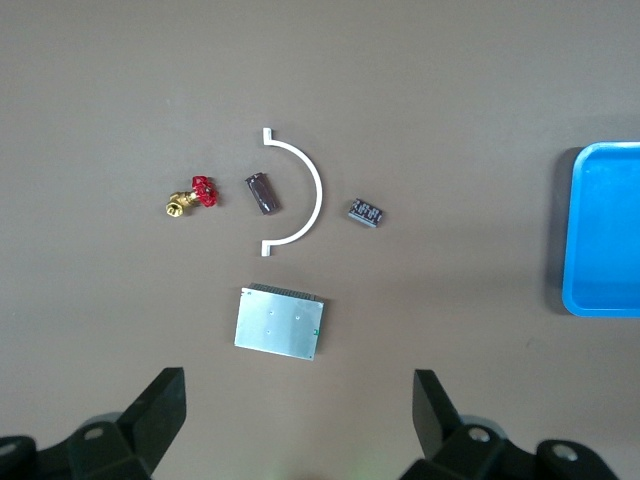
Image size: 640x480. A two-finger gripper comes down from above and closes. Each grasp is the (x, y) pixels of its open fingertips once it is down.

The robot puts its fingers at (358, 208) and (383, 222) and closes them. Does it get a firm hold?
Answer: No

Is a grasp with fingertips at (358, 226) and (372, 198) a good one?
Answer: Yes

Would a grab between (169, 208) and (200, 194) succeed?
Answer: No

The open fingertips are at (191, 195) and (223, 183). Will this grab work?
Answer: Yes

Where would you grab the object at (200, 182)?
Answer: [[200, 167], [212, 215]]

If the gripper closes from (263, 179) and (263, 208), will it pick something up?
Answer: No

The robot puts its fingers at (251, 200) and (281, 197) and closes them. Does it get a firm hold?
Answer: Yes

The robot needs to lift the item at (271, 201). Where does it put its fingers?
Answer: [[250, 199], [276, 187]]

